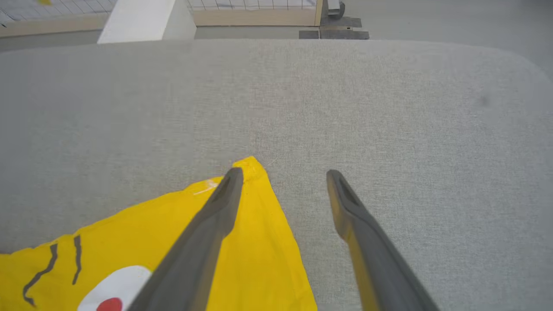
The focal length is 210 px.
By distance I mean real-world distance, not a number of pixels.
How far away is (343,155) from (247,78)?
161 millimetres

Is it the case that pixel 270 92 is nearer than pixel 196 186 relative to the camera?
No

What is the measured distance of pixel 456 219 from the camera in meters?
0.213

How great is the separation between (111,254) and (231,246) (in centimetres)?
12.6

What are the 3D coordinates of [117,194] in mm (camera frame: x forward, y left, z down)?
(236, 178, 45)

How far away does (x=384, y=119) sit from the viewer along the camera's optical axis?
0.838ft

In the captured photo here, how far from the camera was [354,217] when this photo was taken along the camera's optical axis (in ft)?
0.255

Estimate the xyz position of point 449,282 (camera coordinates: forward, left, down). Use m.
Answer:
(0.196, -0.166, 0.122)

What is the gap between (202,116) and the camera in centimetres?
26.6

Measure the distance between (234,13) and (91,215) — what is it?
784mm

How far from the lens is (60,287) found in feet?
0.672

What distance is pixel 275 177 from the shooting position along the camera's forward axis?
9.21 inches

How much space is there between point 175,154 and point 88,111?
0.490 ft

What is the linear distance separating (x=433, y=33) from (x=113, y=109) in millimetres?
1003

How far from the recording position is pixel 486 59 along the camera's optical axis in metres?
0.291

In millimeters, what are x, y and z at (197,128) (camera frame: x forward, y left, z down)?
(260, 96, -31)

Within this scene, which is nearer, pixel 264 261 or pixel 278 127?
pixel 264 261

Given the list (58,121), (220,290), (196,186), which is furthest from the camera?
(58,121)

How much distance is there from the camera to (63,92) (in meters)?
0.295

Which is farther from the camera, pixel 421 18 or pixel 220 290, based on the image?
pixel 421 18

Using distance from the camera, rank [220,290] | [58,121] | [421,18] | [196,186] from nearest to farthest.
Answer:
1. [220,290]
2. [196,186]
3. [58,121]
4. [421,18]

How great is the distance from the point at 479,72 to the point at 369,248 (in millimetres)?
358

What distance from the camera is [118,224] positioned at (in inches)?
8.75
